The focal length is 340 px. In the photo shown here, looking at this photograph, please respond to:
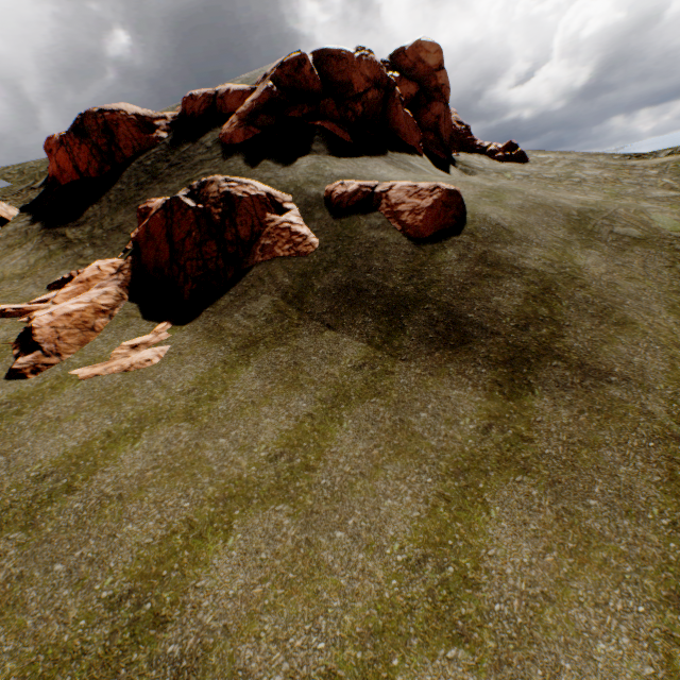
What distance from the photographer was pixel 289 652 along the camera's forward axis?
13.8 feet

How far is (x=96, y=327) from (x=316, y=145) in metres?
12.4

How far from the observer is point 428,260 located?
33.9 ft

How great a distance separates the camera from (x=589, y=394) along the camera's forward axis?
23.9ft

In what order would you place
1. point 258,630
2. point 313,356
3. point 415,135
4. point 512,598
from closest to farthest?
point 258,630
point 512,598
point 313,356
point 415,135

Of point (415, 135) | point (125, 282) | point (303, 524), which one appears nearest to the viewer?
point (303, 524)

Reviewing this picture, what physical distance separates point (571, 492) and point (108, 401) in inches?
391

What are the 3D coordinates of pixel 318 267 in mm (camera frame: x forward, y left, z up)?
(11047, 708, 2365)

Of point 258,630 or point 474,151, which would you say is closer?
point 258,630

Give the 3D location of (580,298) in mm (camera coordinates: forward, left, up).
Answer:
(9234, -6536, 1140)

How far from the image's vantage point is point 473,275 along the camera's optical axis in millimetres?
9805

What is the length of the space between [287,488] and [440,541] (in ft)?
8.93

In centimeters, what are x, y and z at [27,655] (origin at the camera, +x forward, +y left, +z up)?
(439, 404, -407)

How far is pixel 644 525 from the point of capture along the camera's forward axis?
5.45m

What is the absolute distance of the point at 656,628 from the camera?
4477mm

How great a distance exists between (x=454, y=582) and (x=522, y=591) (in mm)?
940

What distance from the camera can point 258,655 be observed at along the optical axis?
13.7 ft

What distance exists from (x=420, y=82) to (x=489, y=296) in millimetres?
25210

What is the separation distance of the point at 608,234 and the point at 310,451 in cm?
1325

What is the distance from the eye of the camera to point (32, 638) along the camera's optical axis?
4535mm

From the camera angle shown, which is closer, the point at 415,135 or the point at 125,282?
the point at 125,282

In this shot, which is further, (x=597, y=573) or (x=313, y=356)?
(x=313, y=356)

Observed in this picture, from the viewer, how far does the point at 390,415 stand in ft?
24.3
